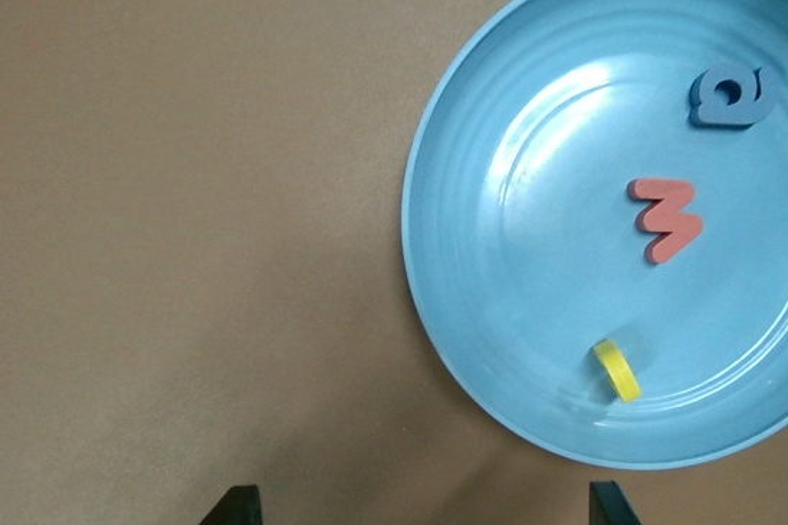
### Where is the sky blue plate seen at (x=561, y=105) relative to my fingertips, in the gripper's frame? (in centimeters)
5.2 centimeters to the right, 12.6 centimeters up and 7.8 centimeters forward

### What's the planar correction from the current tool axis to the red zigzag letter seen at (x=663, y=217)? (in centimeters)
9.4 centimeters to the right and 8.1 centimeters up

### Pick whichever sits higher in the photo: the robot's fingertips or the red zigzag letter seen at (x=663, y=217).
the red zigzag letter seen at (x=663, y=217)

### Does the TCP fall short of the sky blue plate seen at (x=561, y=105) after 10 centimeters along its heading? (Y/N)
N

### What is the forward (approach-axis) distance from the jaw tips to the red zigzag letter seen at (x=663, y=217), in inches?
2.9 inches

